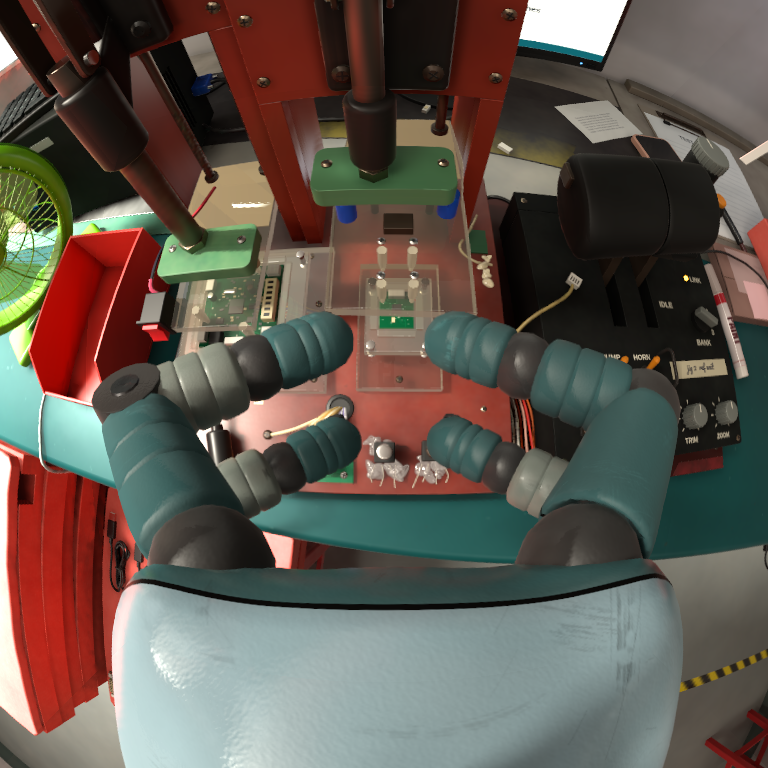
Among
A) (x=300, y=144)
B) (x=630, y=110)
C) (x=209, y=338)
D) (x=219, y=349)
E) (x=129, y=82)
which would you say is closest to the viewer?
(x=219, y=349)

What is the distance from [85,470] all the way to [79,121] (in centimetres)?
33.3

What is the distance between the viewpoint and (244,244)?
0.197 metres

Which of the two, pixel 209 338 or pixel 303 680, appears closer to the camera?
pixel 303 680

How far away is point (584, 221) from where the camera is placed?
0.197 m

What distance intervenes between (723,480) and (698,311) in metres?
0.189

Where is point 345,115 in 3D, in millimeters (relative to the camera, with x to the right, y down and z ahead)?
(-15, -103, 120)

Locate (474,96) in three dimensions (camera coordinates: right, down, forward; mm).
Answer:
(44, -140, 144)

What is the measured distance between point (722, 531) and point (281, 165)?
50.4 cm

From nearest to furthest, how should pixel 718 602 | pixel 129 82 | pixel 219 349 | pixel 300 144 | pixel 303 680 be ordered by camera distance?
pixel 303 680, pixel 219 349, pixel 129 82, pixel 300 144, pixel 718 602

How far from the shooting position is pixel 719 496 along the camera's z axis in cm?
27.0

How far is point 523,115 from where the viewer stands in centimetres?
38.0

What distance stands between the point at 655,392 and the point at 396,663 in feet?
0.224

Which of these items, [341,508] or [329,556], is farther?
[329,556]

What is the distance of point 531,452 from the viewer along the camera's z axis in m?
0.103

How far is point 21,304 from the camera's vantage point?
0.295 m

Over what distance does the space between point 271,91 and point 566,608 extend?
211mm

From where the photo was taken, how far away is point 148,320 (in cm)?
20.0

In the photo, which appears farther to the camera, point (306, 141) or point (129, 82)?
point (306, 141)

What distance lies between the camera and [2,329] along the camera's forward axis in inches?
10.46

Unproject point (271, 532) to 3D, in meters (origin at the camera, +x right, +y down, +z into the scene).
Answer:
(-0.091, 0.120, 0.283)

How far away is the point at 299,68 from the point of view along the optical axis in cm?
12.9

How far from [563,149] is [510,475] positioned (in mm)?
447
